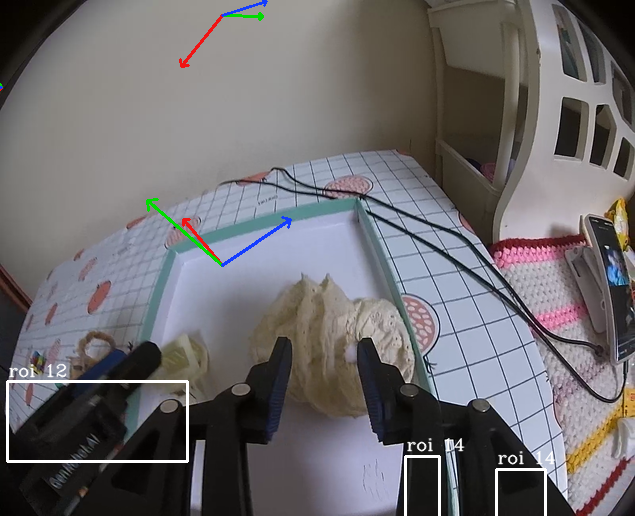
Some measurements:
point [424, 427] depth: 5.6 centimeters
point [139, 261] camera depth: 31.3 centimeters
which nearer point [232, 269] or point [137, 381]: point [137, 381]
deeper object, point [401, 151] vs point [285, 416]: point [401, 151]
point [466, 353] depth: 15.6 centimeters
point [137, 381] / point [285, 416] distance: 10.1 centimeters
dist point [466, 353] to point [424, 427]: 12.9 centimeters
